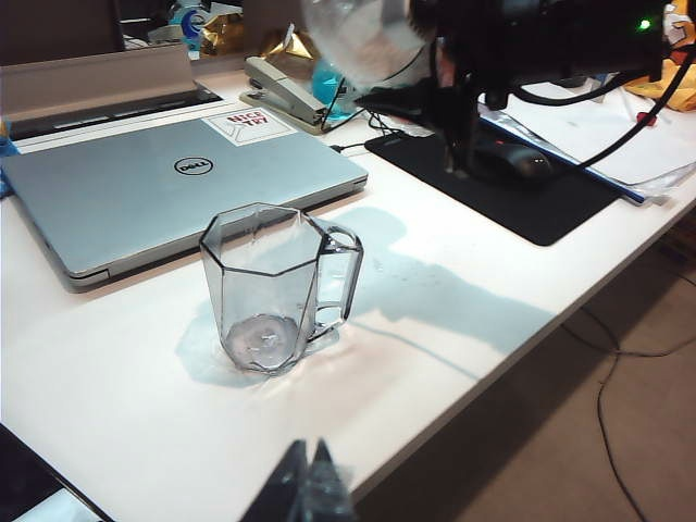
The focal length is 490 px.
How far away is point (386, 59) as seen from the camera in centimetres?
30.9

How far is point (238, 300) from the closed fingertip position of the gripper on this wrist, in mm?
223

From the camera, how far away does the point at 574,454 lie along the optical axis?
1159 mm

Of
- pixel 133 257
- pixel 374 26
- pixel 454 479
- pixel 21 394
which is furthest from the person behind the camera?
pixel 454 479

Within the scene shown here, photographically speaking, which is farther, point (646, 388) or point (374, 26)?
point (646, 388)

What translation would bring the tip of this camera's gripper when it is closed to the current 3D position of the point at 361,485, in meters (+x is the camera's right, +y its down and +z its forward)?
(0.012, 0.100, 0.211)

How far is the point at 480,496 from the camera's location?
41.47 inches

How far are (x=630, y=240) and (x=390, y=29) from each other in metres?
0.401

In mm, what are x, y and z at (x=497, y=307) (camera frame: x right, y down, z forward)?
(126, 40, 443)

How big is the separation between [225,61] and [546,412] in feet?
3.535

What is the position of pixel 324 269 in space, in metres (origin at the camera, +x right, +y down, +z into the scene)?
(-0.022, 0.005, 0.328)

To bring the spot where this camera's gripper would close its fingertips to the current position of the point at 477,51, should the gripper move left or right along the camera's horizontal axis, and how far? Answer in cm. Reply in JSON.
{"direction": "right", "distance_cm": 8.3}

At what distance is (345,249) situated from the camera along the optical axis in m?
0.330

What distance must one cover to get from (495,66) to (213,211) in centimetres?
28.9

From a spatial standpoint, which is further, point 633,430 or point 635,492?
point 633,430

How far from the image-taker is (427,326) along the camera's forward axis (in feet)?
1.362

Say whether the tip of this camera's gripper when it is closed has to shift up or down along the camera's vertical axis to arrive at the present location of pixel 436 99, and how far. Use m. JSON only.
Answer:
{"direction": "up", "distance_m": 0.143}

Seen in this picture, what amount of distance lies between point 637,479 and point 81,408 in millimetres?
1214

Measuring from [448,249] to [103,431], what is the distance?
34.0 cm

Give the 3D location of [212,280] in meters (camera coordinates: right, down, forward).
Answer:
(-0.091, 0.011, 0.310)

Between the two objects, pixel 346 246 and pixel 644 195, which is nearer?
pixel 346 246

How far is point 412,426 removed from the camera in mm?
338

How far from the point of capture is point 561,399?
1.280 meters

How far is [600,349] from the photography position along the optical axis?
1435mm

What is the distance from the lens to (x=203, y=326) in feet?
1.275

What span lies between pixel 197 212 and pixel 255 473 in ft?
0.856

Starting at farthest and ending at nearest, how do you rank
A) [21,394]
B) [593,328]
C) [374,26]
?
[593,328] → [21,394] → [374,26]
